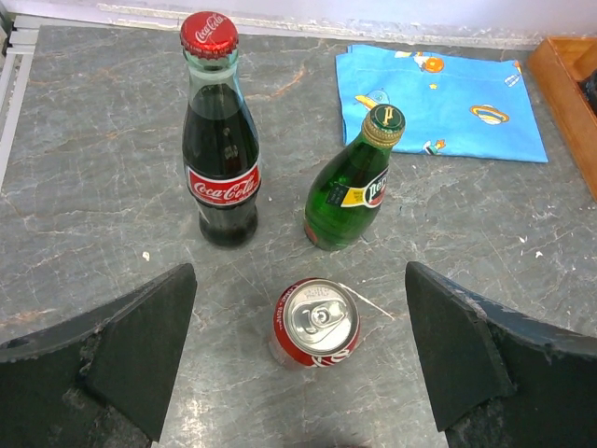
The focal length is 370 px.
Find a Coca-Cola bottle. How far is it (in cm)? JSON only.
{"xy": [220, 147], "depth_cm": 23.1}
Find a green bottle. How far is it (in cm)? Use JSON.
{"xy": [347, 191], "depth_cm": 29.7}
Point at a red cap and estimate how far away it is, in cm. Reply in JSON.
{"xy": [208, 33], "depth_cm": 17.3}
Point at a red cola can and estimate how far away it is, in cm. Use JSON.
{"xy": [315, 315], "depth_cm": 25.5}
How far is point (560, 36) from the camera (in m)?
0.546
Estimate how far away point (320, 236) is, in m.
0.365
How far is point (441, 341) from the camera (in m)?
0.109
